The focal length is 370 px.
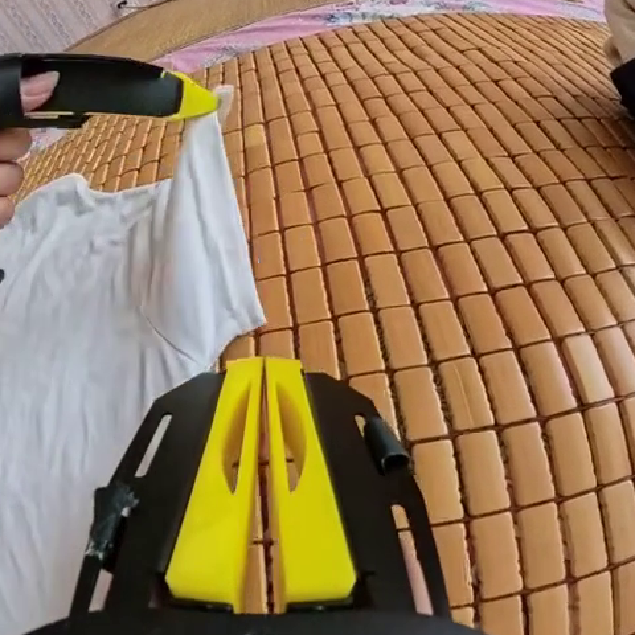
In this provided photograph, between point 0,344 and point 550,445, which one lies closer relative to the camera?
point 550,445

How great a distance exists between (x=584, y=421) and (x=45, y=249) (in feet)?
1.74

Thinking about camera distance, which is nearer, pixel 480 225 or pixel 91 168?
pixel 480 225

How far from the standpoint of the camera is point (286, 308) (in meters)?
0.26

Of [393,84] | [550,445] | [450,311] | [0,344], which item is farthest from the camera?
[393,84]

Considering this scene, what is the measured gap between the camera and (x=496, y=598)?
0.15 meters

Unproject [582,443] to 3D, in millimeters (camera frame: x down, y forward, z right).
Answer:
(68, 179, 158)

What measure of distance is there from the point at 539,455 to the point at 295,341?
0.17 metres

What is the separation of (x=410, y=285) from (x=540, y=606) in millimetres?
213

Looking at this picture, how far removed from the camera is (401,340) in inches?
9.13

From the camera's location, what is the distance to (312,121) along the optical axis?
37.4cm

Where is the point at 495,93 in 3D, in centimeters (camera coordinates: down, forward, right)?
(-25.4, 35.7, 20.7)

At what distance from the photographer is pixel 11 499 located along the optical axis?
214 millimetres

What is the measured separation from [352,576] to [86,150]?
654 mm

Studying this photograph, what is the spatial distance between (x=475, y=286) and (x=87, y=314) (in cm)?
32.0

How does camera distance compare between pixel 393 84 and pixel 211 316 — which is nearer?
pixel 211 316

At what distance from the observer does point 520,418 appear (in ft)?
0.64

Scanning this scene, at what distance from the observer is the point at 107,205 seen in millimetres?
362

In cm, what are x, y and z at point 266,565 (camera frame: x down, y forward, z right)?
(13.7, 17.4, -2.5)

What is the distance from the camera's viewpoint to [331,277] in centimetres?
26.5

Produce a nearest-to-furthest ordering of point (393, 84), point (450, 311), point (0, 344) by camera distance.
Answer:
point (450, 311) → point (0, 344) → point (393, 84)

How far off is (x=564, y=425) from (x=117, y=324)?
33.2 centimetres

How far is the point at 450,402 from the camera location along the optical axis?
207mm
